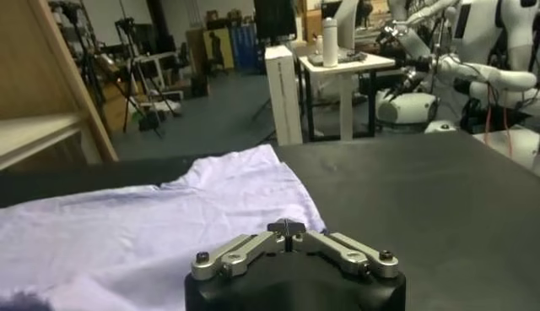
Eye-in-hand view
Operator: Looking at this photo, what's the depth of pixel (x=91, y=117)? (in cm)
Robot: It's about 108.4 centimeters away.
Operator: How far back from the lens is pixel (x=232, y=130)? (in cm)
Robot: That's 311.3 centimeters.
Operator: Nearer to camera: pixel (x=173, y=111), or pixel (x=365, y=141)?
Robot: Pixel (x=365, y=141) is closer.
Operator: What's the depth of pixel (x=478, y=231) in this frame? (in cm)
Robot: Maybe 28.5 centimeters.
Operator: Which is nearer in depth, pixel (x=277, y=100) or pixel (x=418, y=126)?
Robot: Looks like pixel (x=277, y=100).
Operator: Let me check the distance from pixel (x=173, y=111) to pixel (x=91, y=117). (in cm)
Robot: About 306.2 centimeters, straight-line.
